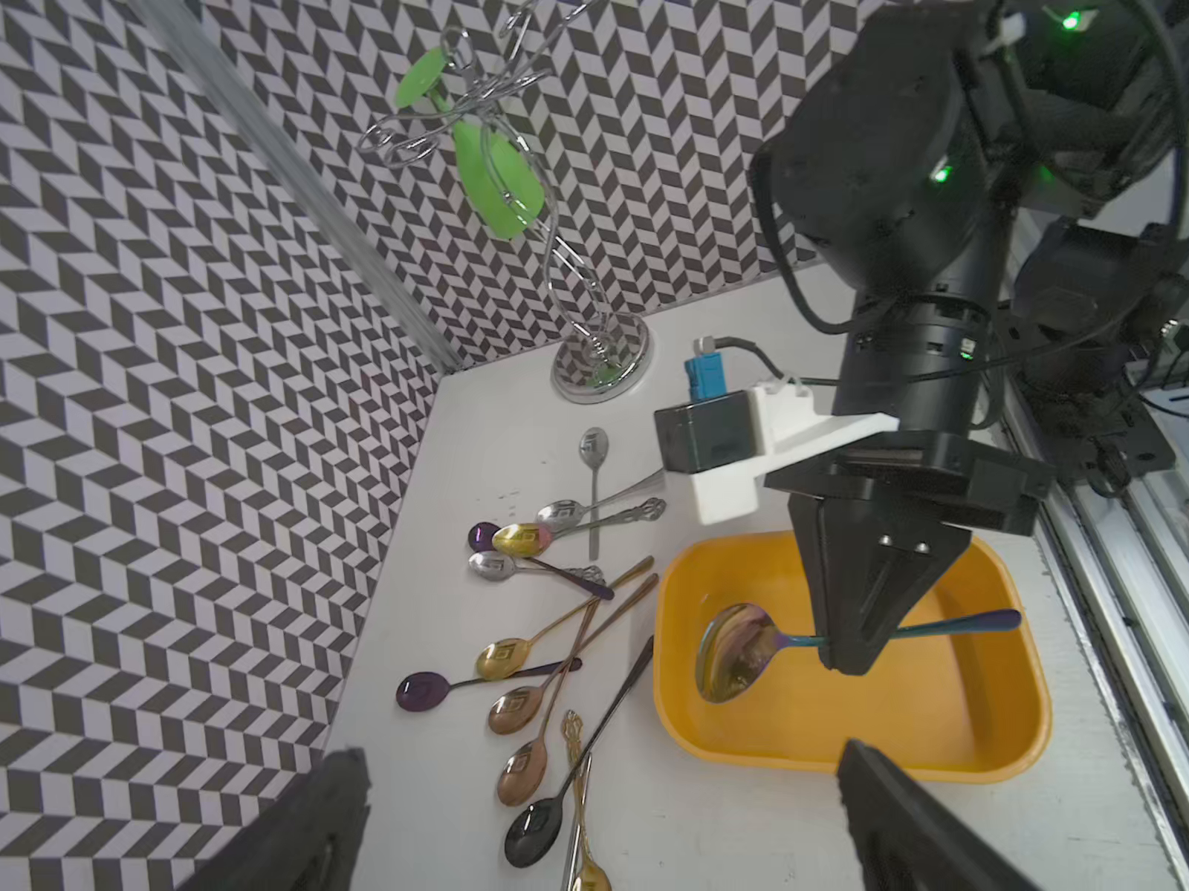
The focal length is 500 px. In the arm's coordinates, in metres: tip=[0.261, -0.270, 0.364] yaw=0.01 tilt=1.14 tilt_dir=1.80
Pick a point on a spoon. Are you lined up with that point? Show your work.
Spoon: at (734, 652)
Where the gripper would land if lowered straight down: (784, 831)
Offset right in the image ≈ 0.016 m (measured in the arm's xy plane; from this camera angle, the point appears left of the landing spot)
Offset up in the image ≈ 0.058 m
Image right, in the arm's axes = (cos(yaw), sin(yaw)) = (cos(0.01), sin(0.01)) = (1.000, 0.010)
Image up, in the arm's axes = (-sin(yaw), cos(yaw)) = (-0.010, 1.000)
Move = offset right × image right + offset up × image up = 0.016 × (1.000, 0.010) + 0.058 × (-0.010, 1.000) = (0.015, 0.058) m
Goal = tip + move = (0.261, -0.270) + (0.015, 0.058) = (0.276, -0.212) m
Distance to move = √(0.015² + 0.058²) = 0.060 m
Lined up (within 0.02 m)? 0.060 ≥ 0.02, so no
